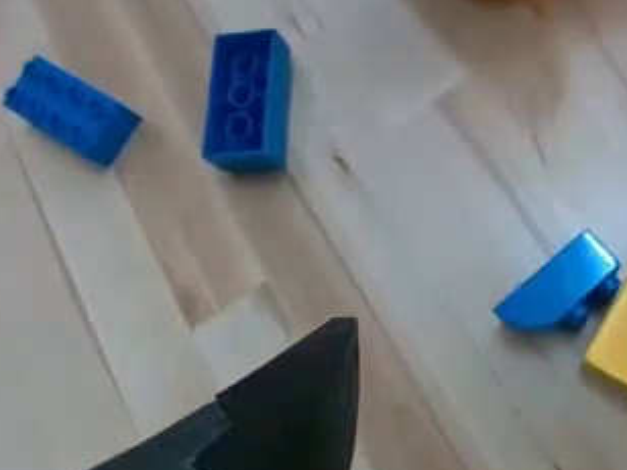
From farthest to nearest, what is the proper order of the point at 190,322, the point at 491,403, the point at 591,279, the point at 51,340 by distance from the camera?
1. the point at 51,340
2. the point at 190,322
3. the point at 491,403
4. the point at 591,279

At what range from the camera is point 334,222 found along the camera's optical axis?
1.022ft

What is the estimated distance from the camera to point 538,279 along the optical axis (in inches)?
9.42

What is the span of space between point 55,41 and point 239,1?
0.369 ft

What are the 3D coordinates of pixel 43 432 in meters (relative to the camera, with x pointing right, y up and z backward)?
(-0.126, -0.094, -0.340)

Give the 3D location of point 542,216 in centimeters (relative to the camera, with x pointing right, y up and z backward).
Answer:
(10.0, 0.8, -27.6)

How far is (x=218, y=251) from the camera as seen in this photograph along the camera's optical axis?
0.330 metres

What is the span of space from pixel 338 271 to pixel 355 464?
0.277 feet

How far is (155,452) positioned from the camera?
0.067 m

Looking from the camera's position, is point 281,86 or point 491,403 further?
point 281,86

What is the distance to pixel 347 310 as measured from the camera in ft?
0.980

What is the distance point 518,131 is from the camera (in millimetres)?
289

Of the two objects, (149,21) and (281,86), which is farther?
(149,21)

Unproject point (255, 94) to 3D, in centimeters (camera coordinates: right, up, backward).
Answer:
(-2.6, 6.6, -32.0)

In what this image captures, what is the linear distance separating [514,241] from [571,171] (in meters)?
0.040

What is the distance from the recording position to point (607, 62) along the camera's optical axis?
0.281 metres

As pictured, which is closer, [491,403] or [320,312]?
[491,403]

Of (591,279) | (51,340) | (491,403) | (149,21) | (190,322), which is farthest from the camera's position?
(149,21)

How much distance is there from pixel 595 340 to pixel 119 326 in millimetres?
224

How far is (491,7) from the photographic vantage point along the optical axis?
12.17 inches

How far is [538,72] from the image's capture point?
0.292 m

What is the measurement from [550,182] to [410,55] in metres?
0.095

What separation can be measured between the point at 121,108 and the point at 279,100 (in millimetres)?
84
